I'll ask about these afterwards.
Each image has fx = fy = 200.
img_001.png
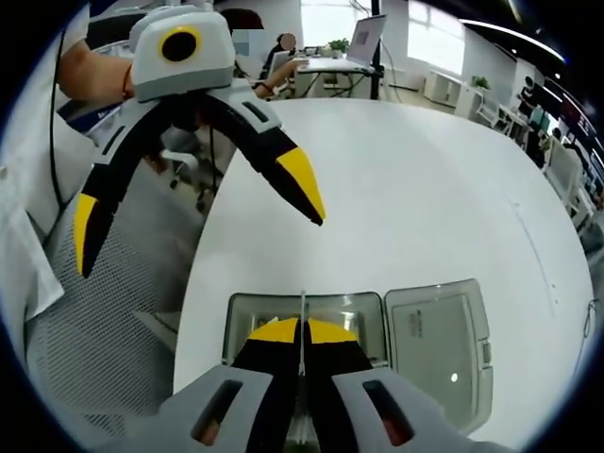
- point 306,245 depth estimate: 22.0 cm
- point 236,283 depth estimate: 19.8 cm
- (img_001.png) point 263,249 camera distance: 22.0 cm
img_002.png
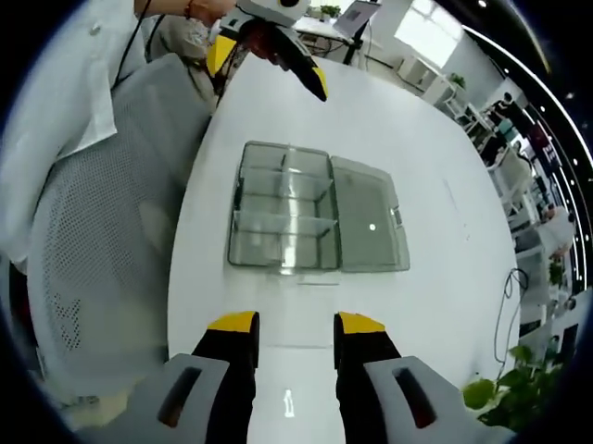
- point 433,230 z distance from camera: 32.0 cm
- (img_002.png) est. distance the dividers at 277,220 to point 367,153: 24.9 cm
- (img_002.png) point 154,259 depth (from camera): 19.8 cm
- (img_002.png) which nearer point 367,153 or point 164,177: point 164,177
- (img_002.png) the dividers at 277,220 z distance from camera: 22.0 cm
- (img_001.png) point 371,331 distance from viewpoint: 14.2 cm
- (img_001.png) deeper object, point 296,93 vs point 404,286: point 296,93
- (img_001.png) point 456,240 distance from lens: 20.5 cm
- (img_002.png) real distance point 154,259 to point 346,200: 26.8 cm
